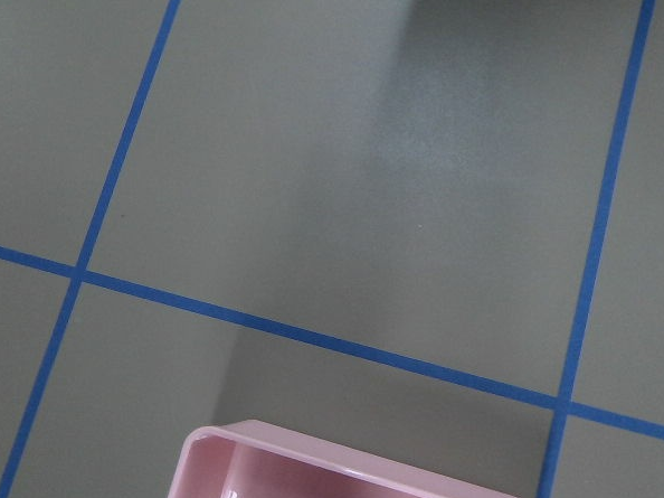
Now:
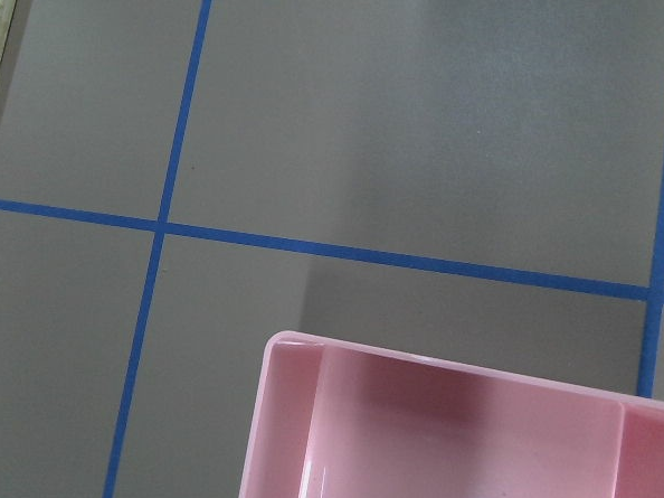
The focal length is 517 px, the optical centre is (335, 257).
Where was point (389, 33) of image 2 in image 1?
[344, 112]
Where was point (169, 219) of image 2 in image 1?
[88, 267]
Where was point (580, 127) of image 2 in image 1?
[512, 236]
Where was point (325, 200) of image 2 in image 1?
[261, 271]
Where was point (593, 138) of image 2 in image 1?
[522, 248]
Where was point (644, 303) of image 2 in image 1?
[551, 412]
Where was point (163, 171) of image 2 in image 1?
[88, 214]
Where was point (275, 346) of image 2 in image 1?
[194, 442]
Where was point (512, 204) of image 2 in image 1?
[443, 301]
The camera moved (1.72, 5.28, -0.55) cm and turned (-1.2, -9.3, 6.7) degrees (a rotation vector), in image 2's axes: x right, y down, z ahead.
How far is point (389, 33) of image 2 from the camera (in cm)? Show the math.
Same point in image 1: (344, 112)
Lens distortion: small
Corrected for the turn = (344, 112) rotated by (1.2, 9.3, -6.7) degrees = (411, 93)
Disparity in y = 93 - 33 = 60 px
Pixels from centre = 93 - 257 = -164 px
Depth = (focal length × move down - pixels from centre × move ahead) / disparity = (517 × 5.28 - (-164) × (-0.55)) / 60 = (2729.76 - 90.2) / 60 = 2639.56 / 60 = 44.0 cm
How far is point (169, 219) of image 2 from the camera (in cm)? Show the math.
Same point in image 1: (88, 267)
Lens distortion: small
Corrected for the turn = (88, 267) rotated by (1.2, 9.3, -6.7) degrees = (186, 278)
Disparity in y = 278 - 219 = 59 px
Pixels from centre = 278 - 257 = 21 px
Depth = (focal length × move down - pixels from centre × move ahead) / disparity = (517 × 5.28 - 21 × (-0.55)) / 59 = (2729.76 - (-11.55)) / 59 = 2741.31 / 59 = 46.5 cm
